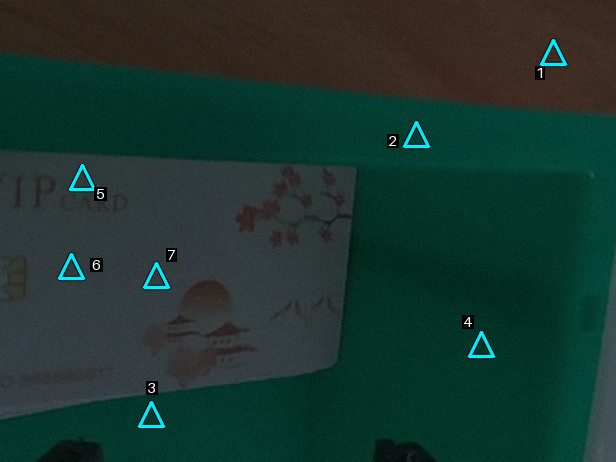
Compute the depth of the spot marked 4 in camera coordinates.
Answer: Roughly 5.9 in.
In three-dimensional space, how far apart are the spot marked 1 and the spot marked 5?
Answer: Roughly 6.2 in.
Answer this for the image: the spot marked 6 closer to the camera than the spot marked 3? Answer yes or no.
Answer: Yes
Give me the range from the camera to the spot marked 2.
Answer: 4.2 in or so.
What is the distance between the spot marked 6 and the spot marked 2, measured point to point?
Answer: 3.0 in or so.
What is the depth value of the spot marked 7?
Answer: About 6.1 in from the camera.
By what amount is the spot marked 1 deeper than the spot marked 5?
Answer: I'd say 3.6 in.
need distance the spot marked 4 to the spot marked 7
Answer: Close to 2.7 in.
